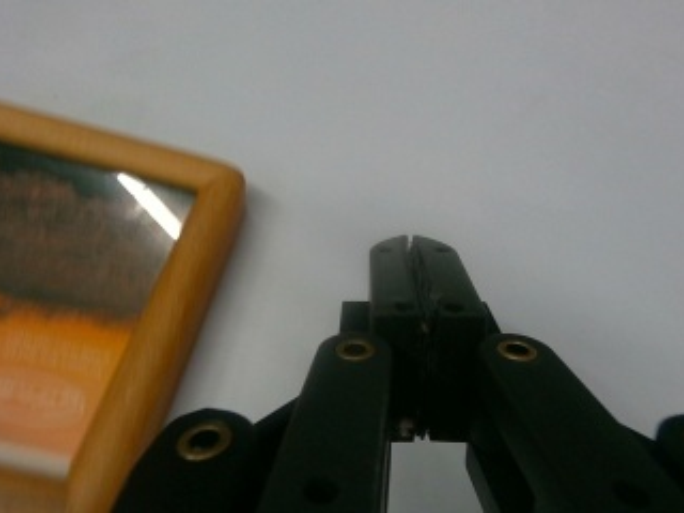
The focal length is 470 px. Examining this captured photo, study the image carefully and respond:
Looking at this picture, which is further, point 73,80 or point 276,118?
point 73,80

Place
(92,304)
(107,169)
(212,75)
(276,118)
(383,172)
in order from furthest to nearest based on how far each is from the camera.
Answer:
(212,75) → (276,118) → (383,172) → (107,169) → (92,304)

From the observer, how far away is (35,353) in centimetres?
13.3

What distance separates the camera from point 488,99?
0.210 m

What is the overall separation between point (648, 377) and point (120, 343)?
15.7 cm

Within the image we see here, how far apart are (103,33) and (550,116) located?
24.7cm

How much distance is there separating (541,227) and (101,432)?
6.10 inches

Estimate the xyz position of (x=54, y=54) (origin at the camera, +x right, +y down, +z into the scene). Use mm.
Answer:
(-157, -111, 260)

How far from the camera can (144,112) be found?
8.89 inches

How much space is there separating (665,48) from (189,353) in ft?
0.845

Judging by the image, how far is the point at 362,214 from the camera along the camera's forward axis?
0.180 m

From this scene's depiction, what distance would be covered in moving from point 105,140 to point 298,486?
159 millimetres

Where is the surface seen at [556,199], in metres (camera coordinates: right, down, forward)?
(0.083, -0.022, 0.175)

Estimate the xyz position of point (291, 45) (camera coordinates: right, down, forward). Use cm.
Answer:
(-2.6, -11.2, 24.7)

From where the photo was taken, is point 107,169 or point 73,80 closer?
point 107,169

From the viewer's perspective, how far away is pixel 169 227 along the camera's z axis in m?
0.157

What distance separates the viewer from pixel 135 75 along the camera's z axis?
243 mm

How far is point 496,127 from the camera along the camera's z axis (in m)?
0.200

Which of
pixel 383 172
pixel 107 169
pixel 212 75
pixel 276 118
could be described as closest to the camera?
pixel 107 169

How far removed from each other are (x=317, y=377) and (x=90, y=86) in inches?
9.35

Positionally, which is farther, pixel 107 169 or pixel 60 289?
pixel 107 169

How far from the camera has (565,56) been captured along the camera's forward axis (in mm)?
223

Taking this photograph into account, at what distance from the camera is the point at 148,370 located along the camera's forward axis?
0.438ft
